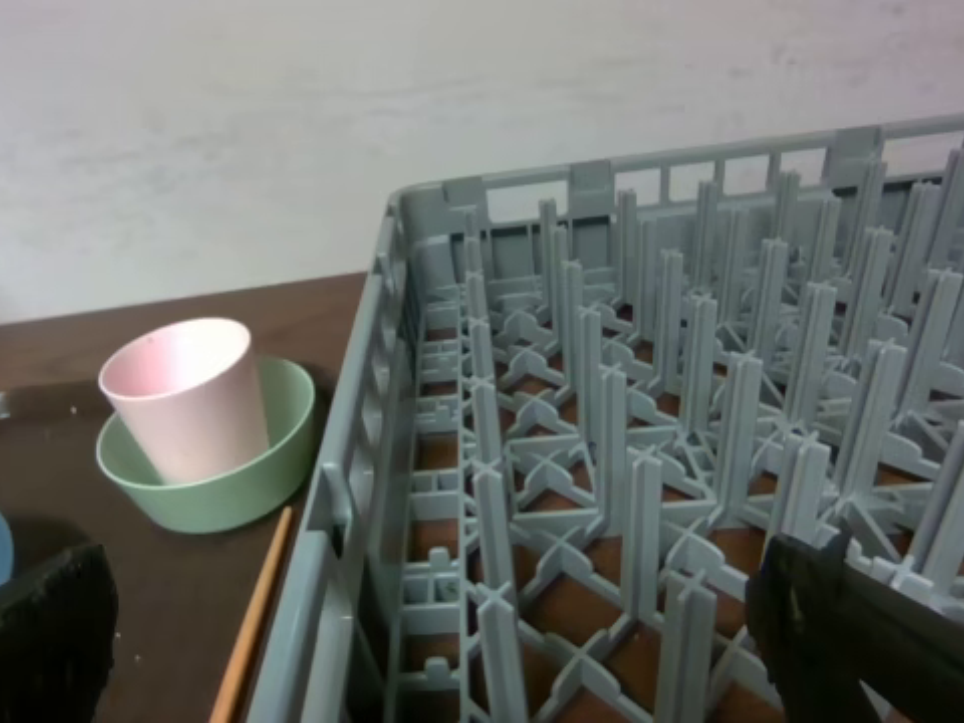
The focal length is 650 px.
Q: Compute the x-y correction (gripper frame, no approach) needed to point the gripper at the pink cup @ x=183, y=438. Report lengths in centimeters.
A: 11.5 centimeters left; 9.2 centimeters down
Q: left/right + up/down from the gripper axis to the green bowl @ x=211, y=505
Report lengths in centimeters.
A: 10.3 centimeters left; 12.5 centimeters down
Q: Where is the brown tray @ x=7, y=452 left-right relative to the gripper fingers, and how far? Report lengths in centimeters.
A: 28.5 centimeters left
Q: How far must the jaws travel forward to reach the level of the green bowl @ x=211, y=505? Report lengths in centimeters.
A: Approx. 18.6 centimeters
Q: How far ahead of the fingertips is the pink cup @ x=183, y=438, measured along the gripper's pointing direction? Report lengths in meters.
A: Approx. 0.194 meters
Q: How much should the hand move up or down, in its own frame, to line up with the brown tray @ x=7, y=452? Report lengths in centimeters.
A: 17.0 centimeters down
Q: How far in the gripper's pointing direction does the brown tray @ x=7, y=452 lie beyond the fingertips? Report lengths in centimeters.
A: Approx. 30.0 centimeters
